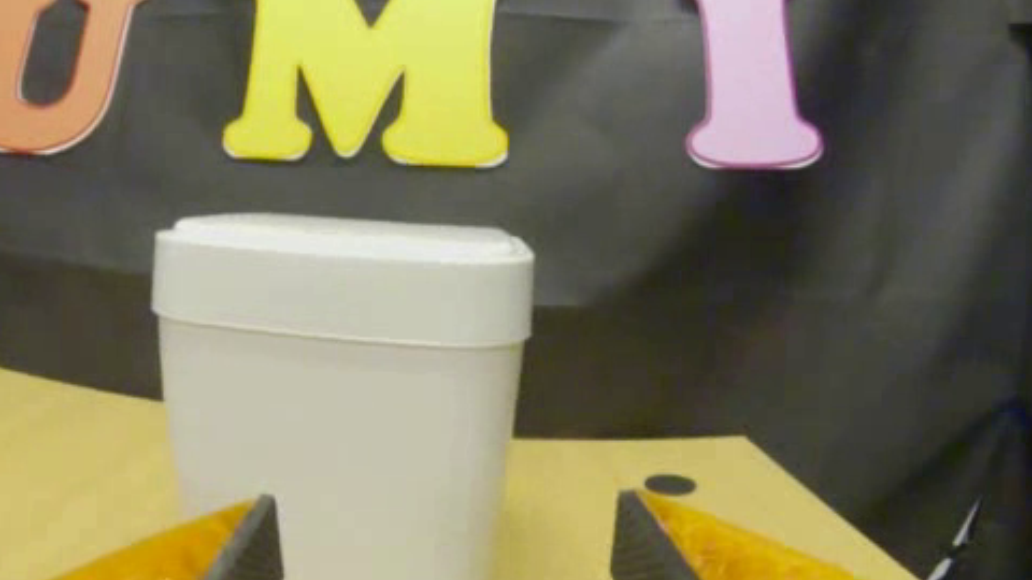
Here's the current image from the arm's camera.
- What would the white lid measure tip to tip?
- 18cm
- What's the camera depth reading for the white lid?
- 31cm
